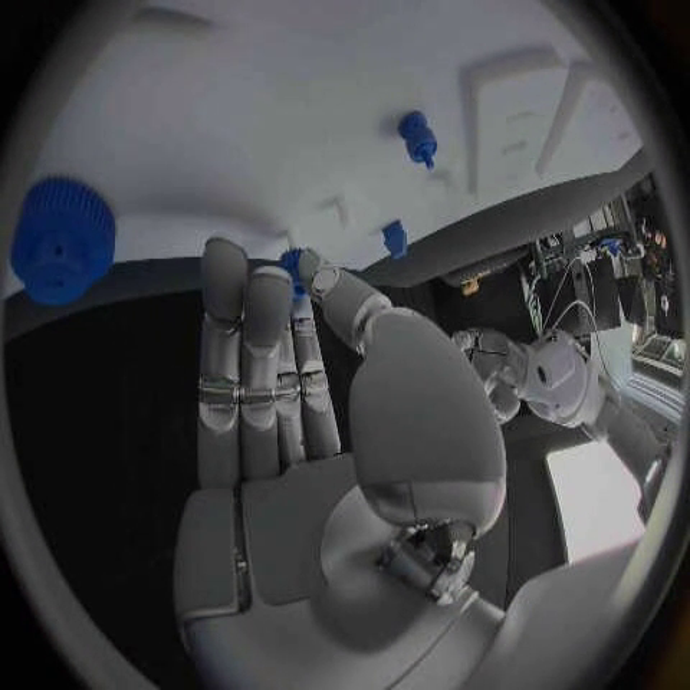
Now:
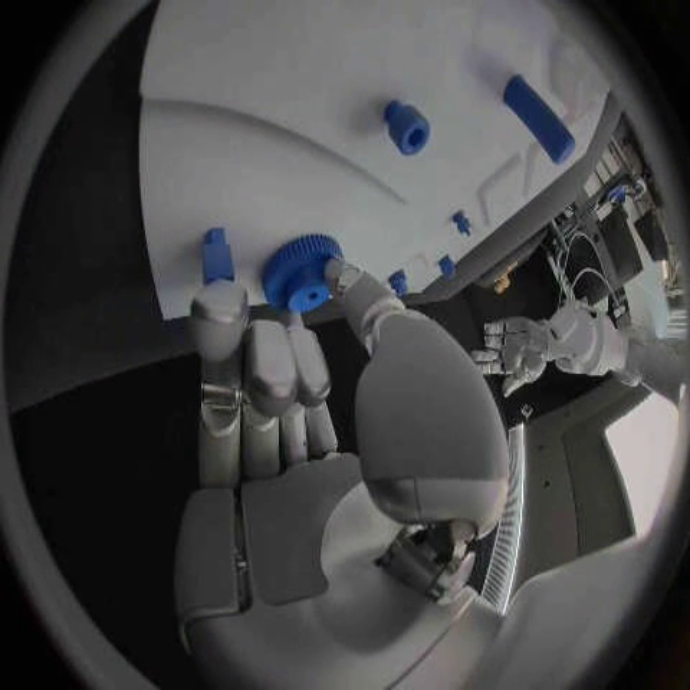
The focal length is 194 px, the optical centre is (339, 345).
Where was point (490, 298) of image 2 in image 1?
[457, 298]
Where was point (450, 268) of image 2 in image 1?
[400, 242]
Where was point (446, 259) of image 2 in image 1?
[395, 226]
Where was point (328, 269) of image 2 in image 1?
moved
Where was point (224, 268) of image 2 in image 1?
moved
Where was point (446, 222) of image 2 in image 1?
[384, 133]
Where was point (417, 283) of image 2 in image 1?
[350, 256]
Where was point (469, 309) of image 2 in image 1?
[432, 303]
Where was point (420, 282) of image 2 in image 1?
[355, 255]
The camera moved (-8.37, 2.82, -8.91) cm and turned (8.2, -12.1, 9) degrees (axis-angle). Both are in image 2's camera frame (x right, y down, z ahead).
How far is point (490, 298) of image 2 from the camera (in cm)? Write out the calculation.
In image 1: (457, 298)
Lens distortion: too large to triangulate
Estimated depth ≈ 213.9 cm
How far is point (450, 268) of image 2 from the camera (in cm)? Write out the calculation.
In image 1: (400, 242)
Lens distortion: too large to triangulate
Estimated depth ≈ 24.2 cm
